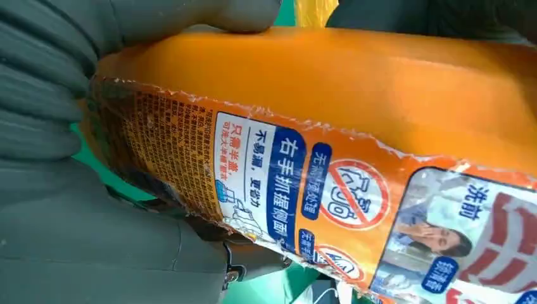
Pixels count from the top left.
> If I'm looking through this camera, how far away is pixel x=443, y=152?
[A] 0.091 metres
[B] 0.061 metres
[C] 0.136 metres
B
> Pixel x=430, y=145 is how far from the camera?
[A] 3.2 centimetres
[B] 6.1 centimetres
B
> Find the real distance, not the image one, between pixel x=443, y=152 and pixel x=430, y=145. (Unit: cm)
0.3 centimetres.
